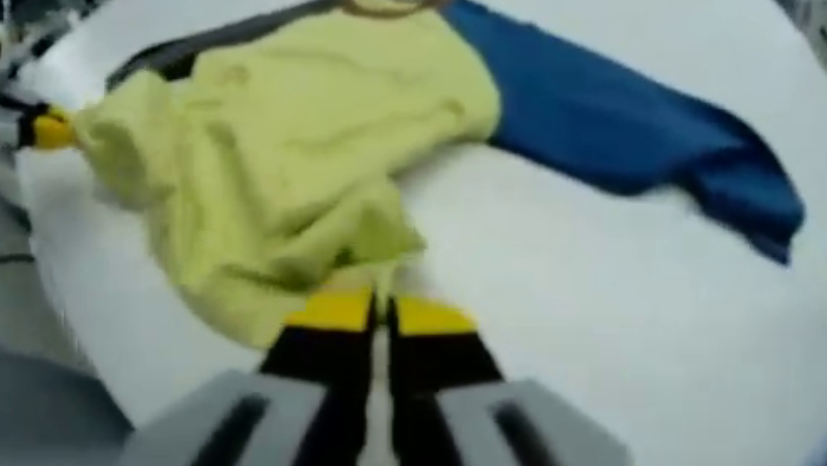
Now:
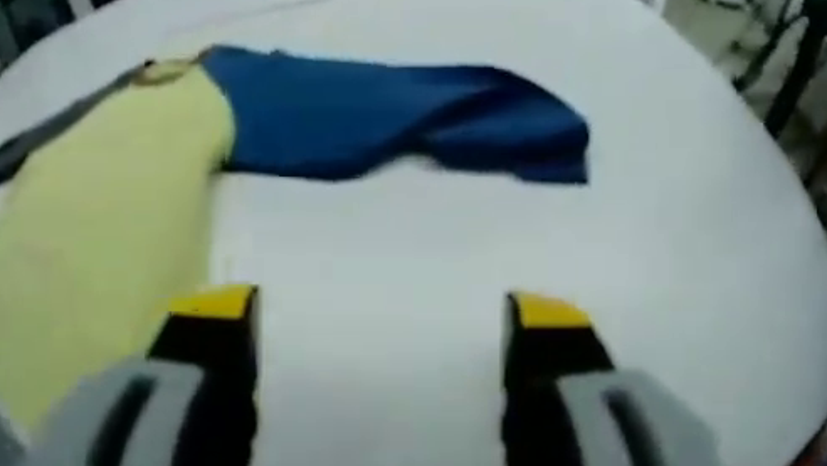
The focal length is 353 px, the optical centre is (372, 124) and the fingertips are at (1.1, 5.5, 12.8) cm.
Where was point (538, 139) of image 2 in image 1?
[773, 213]
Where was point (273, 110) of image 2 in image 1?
[535, 89]
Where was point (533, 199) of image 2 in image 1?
[766, 273]
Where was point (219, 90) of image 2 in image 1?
[468, 46]
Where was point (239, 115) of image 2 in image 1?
[499, 83]
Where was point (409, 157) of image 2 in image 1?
[675, 190]
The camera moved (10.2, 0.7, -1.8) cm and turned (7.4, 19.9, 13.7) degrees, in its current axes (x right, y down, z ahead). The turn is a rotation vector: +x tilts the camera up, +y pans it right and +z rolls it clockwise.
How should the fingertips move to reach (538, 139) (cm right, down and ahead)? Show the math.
Same point in image 1: (773, 213)
Lens distortion: too large to triangulate
Depth by eye ≈ 18.5 cm
Right of the camera ≈ 9.5 cm
Down from the camera ≈ 0.8 cm
From the fingertips = (right, down, depth) − fingertips = (9.5, 0.8, 18.5) − (1.1, 5.5, 12.8) = (8.4, -4.7, 5.7) cm
Between the fingers? no
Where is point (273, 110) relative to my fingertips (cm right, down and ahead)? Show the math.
Same point in image 1: (535, 89)
Lens distortion: too large to triangulate
Depth by eye ≈ 26.4 cm
Right of the camera ≈ -7.6 cm
Down from the camera ≈ -1.1 cm
From the fingertips = (right, down, depth) − fingertips = (-7.6, -1.1, 26.4) − (1.1, 5.5, 12.8) = (-8.7, -6.6, 13.6) cm
Between the fingers? no
